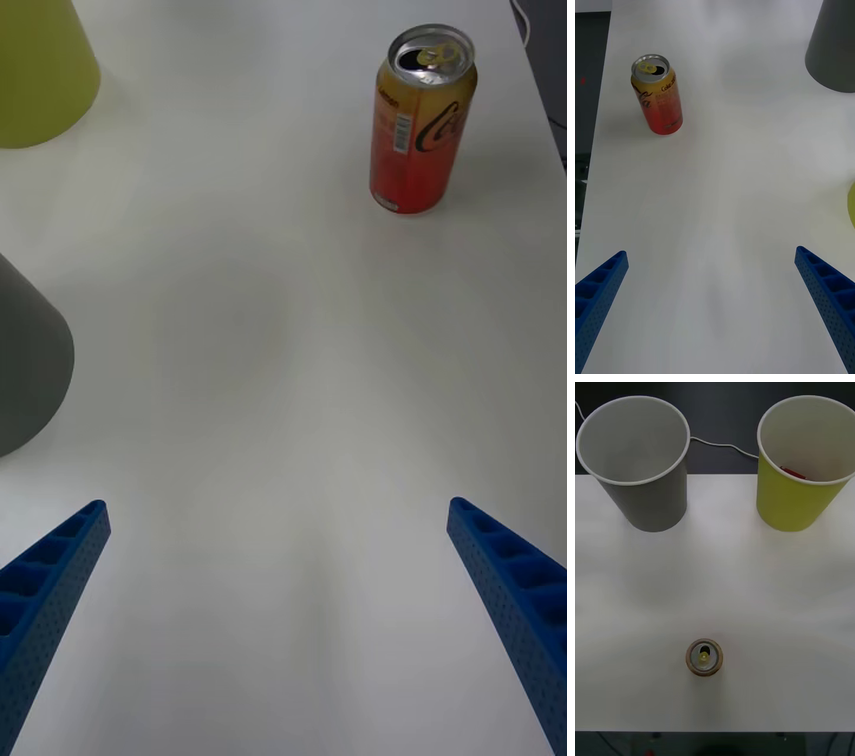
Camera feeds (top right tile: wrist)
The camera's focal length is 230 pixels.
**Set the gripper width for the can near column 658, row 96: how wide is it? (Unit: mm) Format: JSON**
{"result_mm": 62}

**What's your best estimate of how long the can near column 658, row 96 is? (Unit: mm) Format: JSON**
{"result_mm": 130}

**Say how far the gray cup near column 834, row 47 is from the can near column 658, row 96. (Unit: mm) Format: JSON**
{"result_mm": 330}

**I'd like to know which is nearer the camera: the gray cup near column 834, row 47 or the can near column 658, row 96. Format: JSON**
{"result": "can"}

